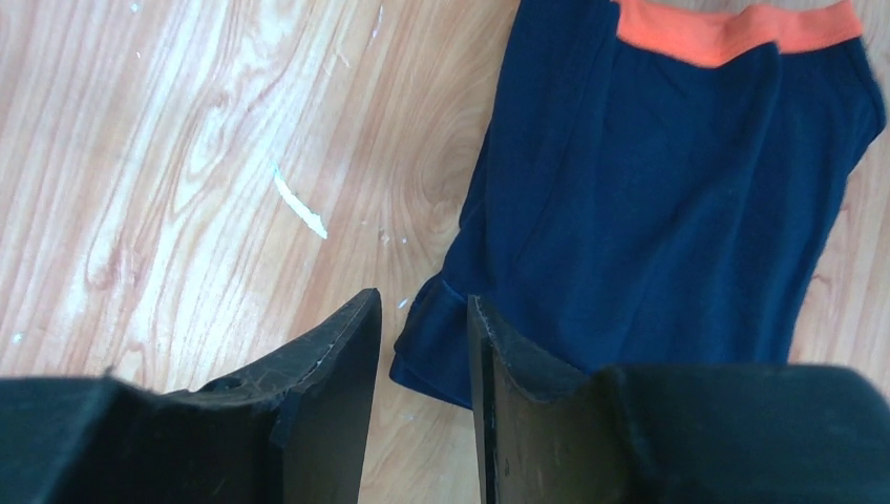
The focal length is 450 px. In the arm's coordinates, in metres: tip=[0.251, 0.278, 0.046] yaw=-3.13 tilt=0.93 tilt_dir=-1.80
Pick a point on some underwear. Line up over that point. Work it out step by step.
Underwear: pixel (687, 123)
Spot straight below the gripper: (403, 296)
Gap right in the image: about 0.128 m
Gap up in the image: about 0.075 m
Image right, in the arm's axes = (cos(yaw), sin(yaw)) = (cos(-3.13), sin(-3.13)) = (-1.000, -0.012)
Image up, in the arm's axes = (-sin(yaw), cos(yaw)) = (0.012, -1.000)
Move = gap right * image right + gap up * image up = 0.128 * (-1.000, -0.012) + 0.075 * (0.012, -1.000) = (-0.127, -0.077) m
Target = tip + move = (0.251, 0.278) + (-0.127, -0.077) = (0.124, 0.201) m
Length of the move = sqrt((-0.127)^2 + (-0.077)^2) = 0.149 m
Already lined up (within 0.02 m)? 0.149 >= 0.02, so no
